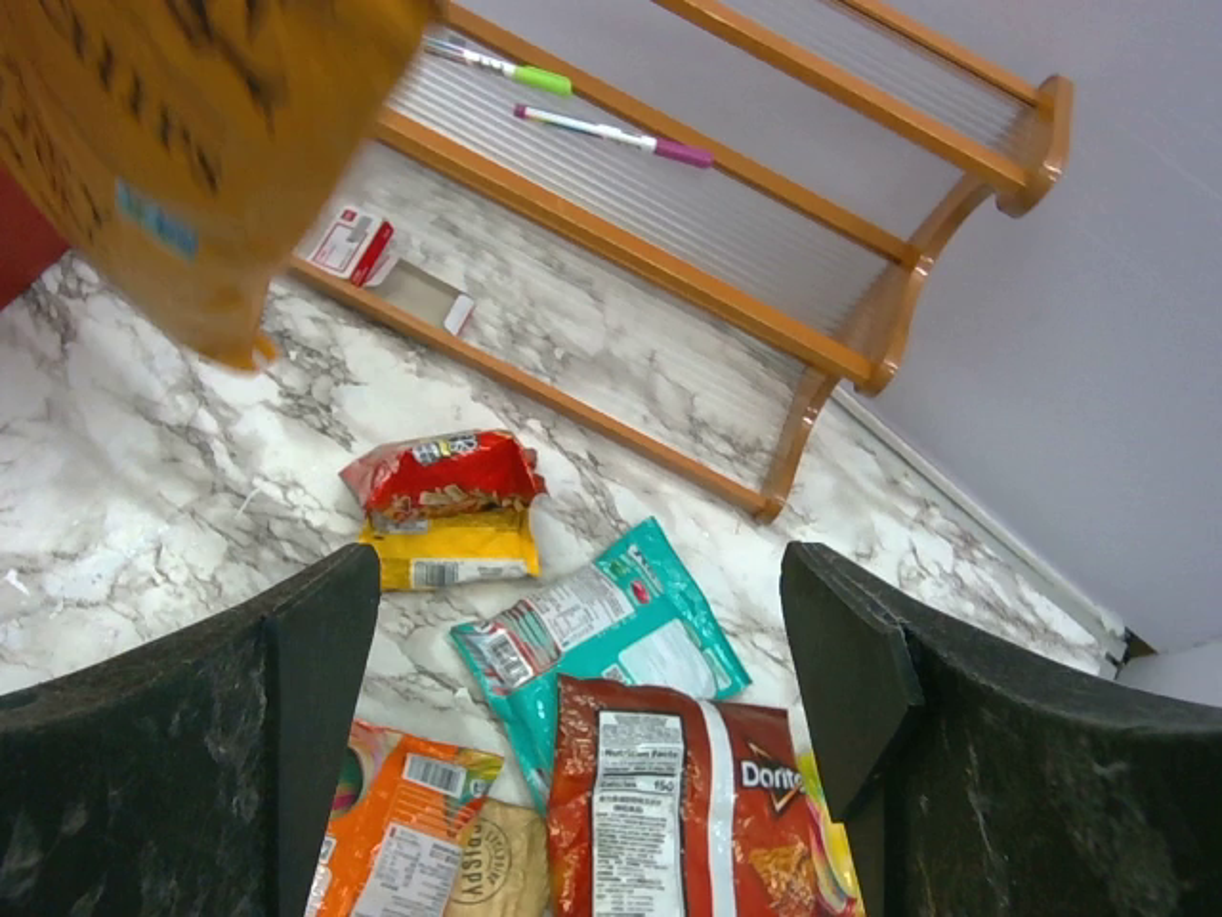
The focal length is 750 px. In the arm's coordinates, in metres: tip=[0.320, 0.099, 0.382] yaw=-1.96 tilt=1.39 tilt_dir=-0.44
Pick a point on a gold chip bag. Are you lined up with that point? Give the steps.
Gold chip bag: at (503, 874)
Going straight down, the gripper lands at: (446, 769)
Offset right in the image ≈ 0.039 m
Offset up in the image ≈ -0.053 m
Image right, in the arm's axes = (cos(yaw), sin(yaw)) = (cos(-1.96), sin(-1.96)) = (-0.379, -0.925)
Image up, in the arm's axes = (-sin(yaw), cos(yaw)) = (0.925, -0.379)
Move = offset right * image right + offset up * image up = 0.039 * (-0.379, -0.925) + (-0.053) * (0.925, -0.379) = (-0.064, -0.016) m
Goal = tip + move = (0.320, 0.099) + (-0.064, -0.016) = (0.256, 0.083) m
Length of the move = sqrt((-0.064)^2 + (-0.016)^2) = 0.066 m
Lined up (within 0.02 m)? 0.066 >= 0.02, so no
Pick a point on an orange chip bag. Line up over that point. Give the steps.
Orange chip bag: at (409, 793)
Going straight down, the gripper lands at: (446, 769)
Offset right in the image ≈ -0.019 m
Offset up in the image ≈ -0.013 m
Image right, in the arm's axes = (cos(yaw), sin(yaw)) = (cos(-1.96), sin(-1.96)) = (-0.379, -0.925)
Image up, in the arm's axes = (-sin(yaw), cos(yaw)) = (0.925, -0.379)
Move = offset right * image right + offset up * image up = -0.019 * (-0.379, -0.925) + (-0.013) * (0.925, -0.379) = (-0.005, 0.023) m
Goal = tip + move = (0.320, 0.099) + (-0.005, 0.023) = (0.315, 0.122) m
Length of the move = sqrt((-0.005)^2 + 0.023^2) = 0.024 m
Lined up before the move (within 0.02 m)? 0.024 >= 0.02, so no
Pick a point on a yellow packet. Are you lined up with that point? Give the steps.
Yellow packet: at (485, 545)
Going straight down, the gripper lands at: (446, 769)
Offset right in the image ≈ 0.013 m
Offset up in the image ≈ 0.139 m
Image right, in the arm's axes = (cos(yaw), sin(yaw)) = (cos(-1.96), sin(-1.96)) = (-0.379, -0.925)
Image up, in the arm's axes = (-sin(yaw), cos(yaw)) = (0.925, -0.379)
Move = offset right * image right + offset up * image up = 0.013 * (-0.379, -0.925) + 0.139 * (0.925, -0.379) = (0.124, -0.065) m
Goal = tip + move = (0.320, 0.099) + (0.124, -0.065) = (0.444, 0.034) m
Length of the move = sqrt(0.124^2 + (-0.065)^2) = 0.140 m
Lined up (within 0.02 m)? 0.140 >= 0.02, so no
